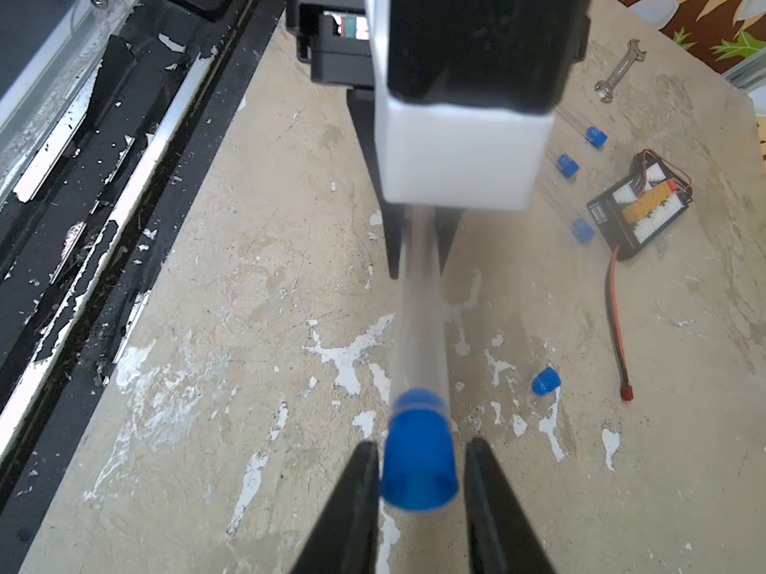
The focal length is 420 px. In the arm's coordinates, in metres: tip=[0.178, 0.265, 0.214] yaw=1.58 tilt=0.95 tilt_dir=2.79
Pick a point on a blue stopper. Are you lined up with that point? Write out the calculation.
Blue stopper: at (545, 384)
Spot straight below the gripper: (423, 465)
Gap right in the image ~ 0.205 m
Gap up in the image ~ 0.034 m
Image right, in the arm's axes = (cos(yaw), sin(yaw)) = (cos(1.58), sin(1.58)) = (-0.009, 1.000)
Image up, in the arm's axes = (-sin(yaw), cos(yaw)) = (-1.000, -0.009)
Move = gap right * image right + gap up * image up = 0.205 * (-0.009, 1.000) + 0.034 * (-1.000, -0.009) = (-0.036, 0.205) m
New position = tip + move = (0.178, 0.265) + (-0.036, 0.205) = (0.142, 0.470) m
Distance to move = sqrt((-0.036)**2 + 0.205**2) = 0.208 m
Lined up (within 0.02 m)? 0.208 >= 0.02, so no
